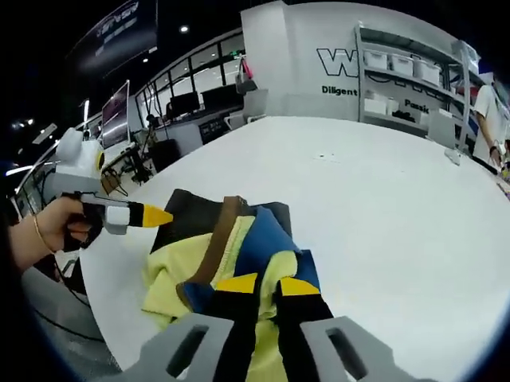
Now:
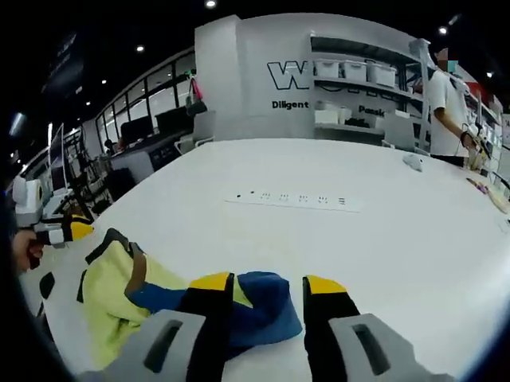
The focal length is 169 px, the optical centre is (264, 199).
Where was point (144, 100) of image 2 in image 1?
[188, 78]
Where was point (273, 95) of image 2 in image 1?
[323, 80]
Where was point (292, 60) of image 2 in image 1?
[341, 48]
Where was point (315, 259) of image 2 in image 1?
[392, 203]
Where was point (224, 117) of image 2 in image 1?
[274, 97]
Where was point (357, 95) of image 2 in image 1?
[403, 88]
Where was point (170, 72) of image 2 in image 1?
[216, 51]
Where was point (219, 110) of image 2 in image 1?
[270, 90]
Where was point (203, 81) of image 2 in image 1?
[253, 61]
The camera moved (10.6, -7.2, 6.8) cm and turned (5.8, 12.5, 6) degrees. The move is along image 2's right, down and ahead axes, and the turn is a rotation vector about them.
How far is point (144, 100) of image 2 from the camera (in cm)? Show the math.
In image 1: (188, 78)
Lens distortion: too large to triangulate
Depth by eye ≈ 281.2 cm
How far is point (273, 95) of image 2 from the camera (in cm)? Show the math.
In image 1: (323, 80)
Lens distortion: too large to triangulate
Depth by eye ≈ 211.4 cm
